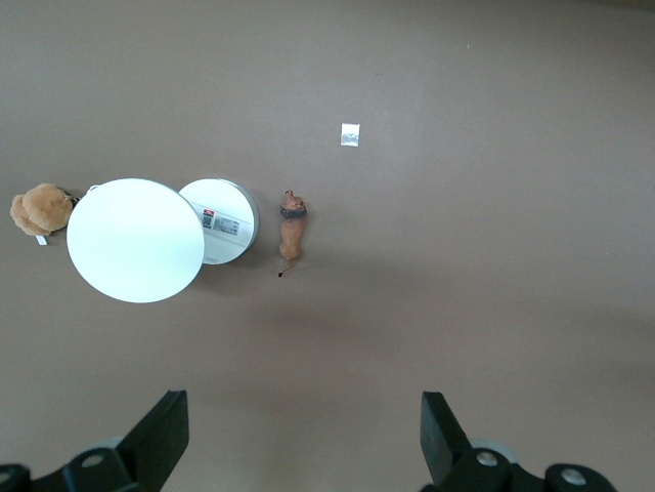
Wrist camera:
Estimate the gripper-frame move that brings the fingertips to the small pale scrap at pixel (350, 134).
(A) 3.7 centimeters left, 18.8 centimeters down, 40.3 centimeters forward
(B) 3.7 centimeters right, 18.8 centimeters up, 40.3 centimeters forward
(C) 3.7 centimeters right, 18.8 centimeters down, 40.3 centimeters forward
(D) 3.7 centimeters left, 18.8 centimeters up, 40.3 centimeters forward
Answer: B
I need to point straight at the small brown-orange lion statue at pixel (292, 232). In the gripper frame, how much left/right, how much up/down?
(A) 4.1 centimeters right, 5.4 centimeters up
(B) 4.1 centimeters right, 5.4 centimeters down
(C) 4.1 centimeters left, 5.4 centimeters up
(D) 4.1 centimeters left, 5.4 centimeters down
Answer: C
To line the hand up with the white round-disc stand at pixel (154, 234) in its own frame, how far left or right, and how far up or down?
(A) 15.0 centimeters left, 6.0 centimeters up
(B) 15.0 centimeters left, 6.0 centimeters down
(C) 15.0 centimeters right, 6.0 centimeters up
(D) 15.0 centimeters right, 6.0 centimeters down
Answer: A
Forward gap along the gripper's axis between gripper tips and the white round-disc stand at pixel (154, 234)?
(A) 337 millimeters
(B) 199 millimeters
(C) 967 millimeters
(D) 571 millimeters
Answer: B
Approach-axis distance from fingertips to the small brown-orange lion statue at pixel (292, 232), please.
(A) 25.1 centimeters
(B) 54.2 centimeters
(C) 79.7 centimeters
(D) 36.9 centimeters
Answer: D
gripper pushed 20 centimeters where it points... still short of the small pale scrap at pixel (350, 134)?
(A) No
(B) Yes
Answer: B
